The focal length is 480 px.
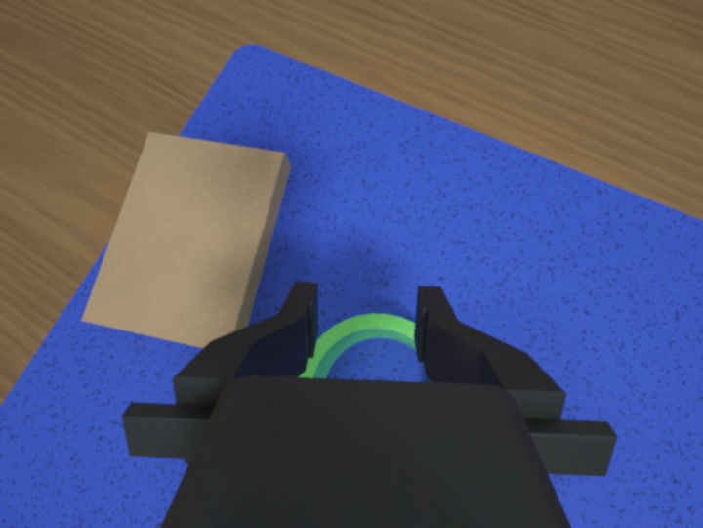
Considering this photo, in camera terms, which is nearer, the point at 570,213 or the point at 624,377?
the point at 624,377

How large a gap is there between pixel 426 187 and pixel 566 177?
0.101 meters

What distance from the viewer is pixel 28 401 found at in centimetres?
34.1

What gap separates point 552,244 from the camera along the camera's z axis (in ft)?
1.096

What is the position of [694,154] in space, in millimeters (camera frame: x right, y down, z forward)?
(246, -79, 342)

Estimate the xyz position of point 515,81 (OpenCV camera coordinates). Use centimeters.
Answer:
(12.7, -14.2, 37.2)

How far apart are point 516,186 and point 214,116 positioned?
0.245 meters

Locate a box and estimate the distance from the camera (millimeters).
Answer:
(189,241), 337 millimeters

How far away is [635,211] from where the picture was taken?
0.335 m

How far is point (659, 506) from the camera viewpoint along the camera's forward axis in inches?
11.23

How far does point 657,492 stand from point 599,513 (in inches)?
1.48

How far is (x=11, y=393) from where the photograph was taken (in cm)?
34.4

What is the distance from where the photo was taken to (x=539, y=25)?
38.3 cm

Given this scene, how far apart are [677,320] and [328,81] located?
306 millimetres

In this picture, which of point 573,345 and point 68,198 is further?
point 68,198

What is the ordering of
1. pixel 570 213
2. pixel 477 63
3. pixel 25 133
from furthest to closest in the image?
pixel 25 133, pixel 477 63, pixel 570 213

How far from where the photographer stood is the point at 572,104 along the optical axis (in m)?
0.362

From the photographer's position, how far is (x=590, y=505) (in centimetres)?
28.9
